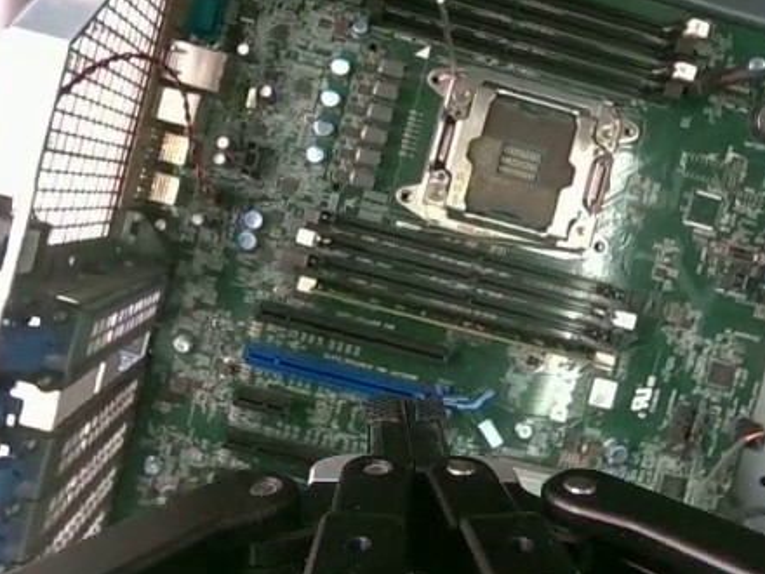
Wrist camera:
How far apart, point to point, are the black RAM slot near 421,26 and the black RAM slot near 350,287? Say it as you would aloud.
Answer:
Thirteen centimetres.
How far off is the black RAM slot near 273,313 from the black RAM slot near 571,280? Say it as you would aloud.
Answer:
Fourteen centimetres.
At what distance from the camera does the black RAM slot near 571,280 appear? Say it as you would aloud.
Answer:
Thirty-three centimetres.
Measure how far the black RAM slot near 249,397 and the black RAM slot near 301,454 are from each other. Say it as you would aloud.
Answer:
Four centimetres.
